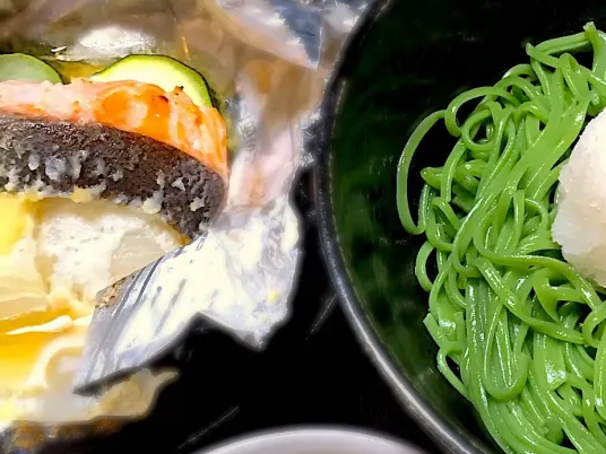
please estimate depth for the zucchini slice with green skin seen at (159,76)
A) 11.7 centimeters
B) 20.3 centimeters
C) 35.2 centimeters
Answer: C
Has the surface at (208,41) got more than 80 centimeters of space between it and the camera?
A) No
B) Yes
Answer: A
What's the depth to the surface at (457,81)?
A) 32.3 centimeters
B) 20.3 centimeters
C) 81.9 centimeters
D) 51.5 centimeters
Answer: A
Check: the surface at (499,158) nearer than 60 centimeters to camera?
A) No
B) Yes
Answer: B
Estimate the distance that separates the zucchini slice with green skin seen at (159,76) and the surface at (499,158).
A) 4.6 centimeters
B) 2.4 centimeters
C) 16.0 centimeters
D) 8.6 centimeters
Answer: D
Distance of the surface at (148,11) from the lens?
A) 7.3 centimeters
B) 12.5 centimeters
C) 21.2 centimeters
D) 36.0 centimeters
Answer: D
